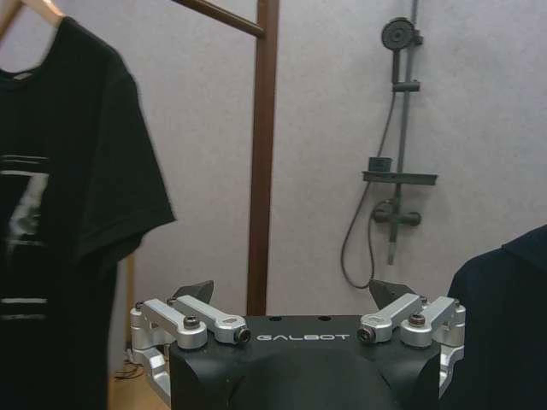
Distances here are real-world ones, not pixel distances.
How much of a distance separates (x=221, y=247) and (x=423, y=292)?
3.177 ft

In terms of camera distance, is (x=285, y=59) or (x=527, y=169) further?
(x=285, y=59)

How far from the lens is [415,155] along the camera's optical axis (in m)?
1.35

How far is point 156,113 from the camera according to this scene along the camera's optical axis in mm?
1850

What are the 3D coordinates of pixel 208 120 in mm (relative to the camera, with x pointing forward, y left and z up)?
(1721, 340, 462)

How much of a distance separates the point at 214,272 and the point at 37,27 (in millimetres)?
1577

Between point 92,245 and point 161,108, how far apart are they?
1688mm

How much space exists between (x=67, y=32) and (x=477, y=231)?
4.557ft

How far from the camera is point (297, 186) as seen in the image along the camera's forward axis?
1556 mm

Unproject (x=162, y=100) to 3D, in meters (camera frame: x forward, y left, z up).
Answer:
(1.828, 0.614, 0.600)

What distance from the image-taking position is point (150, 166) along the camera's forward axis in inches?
13.39

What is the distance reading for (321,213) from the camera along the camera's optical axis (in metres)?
1.52

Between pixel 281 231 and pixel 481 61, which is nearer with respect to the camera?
pixel 481 61

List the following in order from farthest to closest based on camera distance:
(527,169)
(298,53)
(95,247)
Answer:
(298,53) → (527,169) → (95,247)

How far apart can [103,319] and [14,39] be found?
196.7 centimetres

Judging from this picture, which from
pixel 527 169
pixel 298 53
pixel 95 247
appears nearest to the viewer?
pixel 95 247

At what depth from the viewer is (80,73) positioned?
350 millimetres

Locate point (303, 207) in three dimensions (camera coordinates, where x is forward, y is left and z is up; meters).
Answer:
(1.551, -0.131, 0.010)

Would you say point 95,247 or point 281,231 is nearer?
point 95,247

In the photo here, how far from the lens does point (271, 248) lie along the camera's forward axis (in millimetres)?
1622

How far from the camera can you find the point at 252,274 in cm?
76.2

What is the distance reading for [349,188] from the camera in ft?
4.80

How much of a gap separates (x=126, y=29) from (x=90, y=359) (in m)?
2.03
